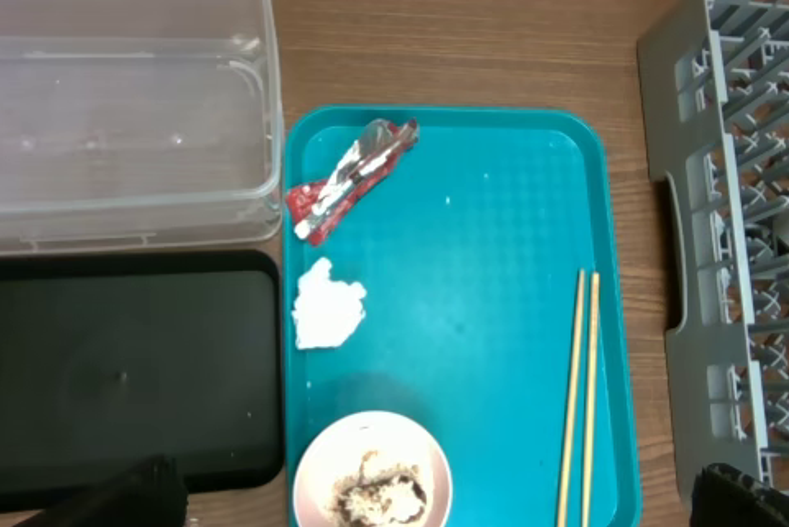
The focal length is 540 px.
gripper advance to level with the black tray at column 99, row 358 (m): 0.293
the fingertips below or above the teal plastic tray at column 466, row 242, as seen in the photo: below
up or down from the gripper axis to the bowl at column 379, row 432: down
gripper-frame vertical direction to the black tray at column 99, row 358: down
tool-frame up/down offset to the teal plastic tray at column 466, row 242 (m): down by 0.102
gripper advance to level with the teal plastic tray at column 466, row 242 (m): 0.398
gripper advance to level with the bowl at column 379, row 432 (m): 0.269
